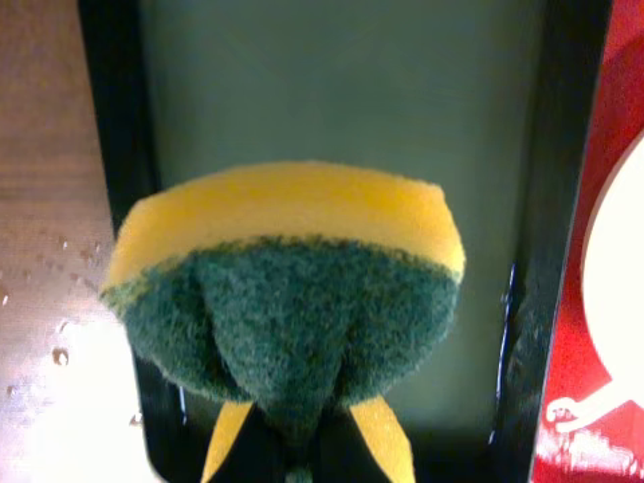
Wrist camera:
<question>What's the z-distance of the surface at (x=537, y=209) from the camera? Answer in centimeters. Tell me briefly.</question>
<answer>The camera sees the surface at (x=537, y=209) at a depth of 19.6 cm.</answer>
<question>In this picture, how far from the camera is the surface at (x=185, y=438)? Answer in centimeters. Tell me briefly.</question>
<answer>Measured from the camera, the surface at (x=185, y=438) is 24.9 cm away.</answer>
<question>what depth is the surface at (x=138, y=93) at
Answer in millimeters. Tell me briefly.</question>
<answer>In camera coordinates, the surface at (x=138, y=93) has a depth of 197 mm.</answer>
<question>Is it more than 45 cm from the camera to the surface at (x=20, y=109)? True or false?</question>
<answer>False.</answer>
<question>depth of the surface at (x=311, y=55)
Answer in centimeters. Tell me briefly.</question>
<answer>Looking through the camera, the surface at (x=311, y=55) is about 19.3 cm away.</answer>
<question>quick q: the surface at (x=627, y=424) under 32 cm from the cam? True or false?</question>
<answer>True.</answer>
